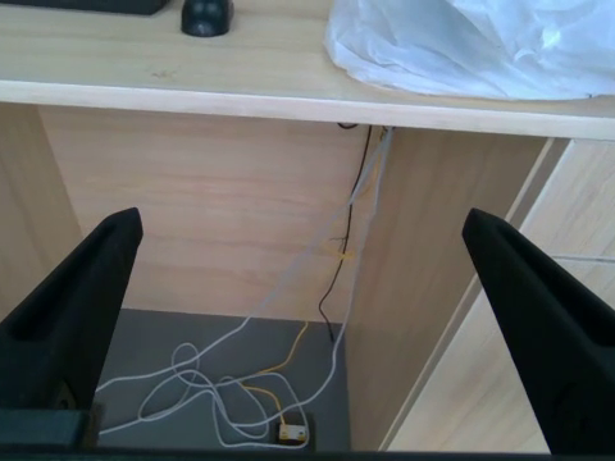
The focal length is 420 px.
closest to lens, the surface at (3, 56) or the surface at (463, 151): The surface at (3, 56)
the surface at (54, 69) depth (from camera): 0.317 metres
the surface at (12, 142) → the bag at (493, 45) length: 0.827 metres
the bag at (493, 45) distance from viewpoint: 0.300 metres
